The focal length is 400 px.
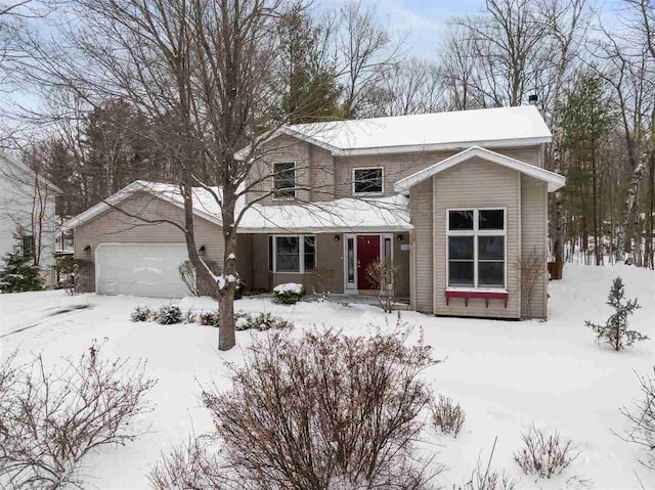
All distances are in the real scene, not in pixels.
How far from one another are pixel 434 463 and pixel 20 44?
26.4 feet

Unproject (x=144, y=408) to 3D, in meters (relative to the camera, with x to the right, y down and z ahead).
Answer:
(-2.57, 2.30, 5.63)

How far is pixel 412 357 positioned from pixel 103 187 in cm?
1883

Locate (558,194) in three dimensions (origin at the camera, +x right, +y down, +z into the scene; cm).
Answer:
(1161, -252, 2014)

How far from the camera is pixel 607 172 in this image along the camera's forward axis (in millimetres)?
29297

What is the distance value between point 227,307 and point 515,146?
33.5 ft

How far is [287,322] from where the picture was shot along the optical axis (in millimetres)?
9680

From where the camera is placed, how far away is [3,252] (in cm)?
2033

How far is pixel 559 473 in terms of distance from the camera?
406 cm

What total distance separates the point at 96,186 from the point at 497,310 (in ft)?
53.9

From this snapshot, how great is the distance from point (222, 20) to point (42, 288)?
17.3 metres

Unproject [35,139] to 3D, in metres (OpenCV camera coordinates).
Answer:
(-5.85, -2.11, 8.02)

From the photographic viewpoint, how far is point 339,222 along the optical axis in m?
13.1

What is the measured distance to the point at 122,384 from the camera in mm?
6137

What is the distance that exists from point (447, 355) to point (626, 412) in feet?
10.2

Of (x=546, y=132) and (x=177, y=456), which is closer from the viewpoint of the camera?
(x=177, y=456)

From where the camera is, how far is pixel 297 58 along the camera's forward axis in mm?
8688

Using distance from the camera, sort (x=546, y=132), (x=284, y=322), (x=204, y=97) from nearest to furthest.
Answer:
(x=204, y=97)
(x=284, y=322)
(x=546, y=132)

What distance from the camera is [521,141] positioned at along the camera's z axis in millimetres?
12398

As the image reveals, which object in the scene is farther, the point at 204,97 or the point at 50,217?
the point at 50,217

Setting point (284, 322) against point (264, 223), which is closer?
point (284, 322)

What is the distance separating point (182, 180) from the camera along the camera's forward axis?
26.6 feet

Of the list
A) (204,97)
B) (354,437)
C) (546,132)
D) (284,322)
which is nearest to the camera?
(354,437)
